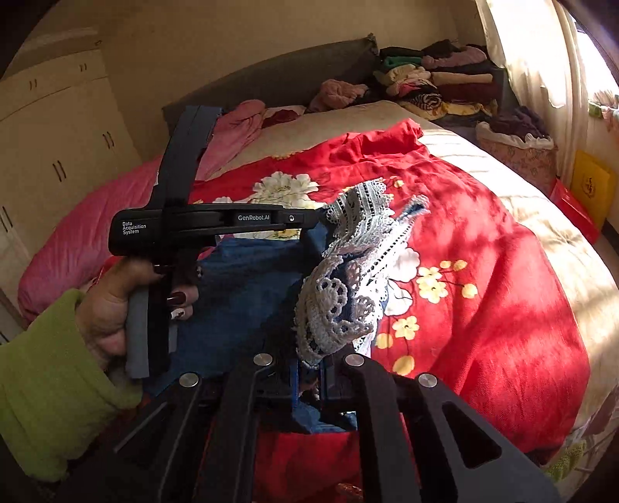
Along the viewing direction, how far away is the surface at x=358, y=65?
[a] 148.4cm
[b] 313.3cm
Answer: a
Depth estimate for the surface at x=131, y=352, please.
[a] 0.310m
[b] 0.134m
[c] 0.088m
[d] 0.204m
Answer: b
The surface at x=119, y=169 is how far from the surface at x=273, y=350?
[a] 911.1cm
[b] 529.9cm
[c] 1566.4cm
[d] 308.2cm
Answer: d
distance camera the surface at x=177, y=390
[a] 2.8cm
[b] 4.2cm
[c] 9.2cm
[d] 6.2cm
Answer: d
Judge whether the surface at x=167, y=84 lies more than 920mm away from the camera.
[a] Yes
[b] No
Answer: a
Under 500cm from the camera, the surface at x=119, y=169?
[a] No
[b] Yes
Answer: b
